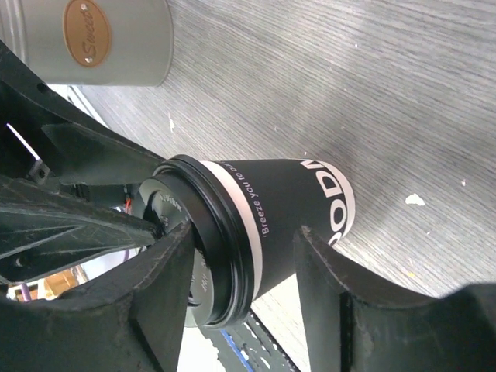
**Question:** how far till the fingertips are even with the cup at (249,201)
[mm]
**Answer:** 12

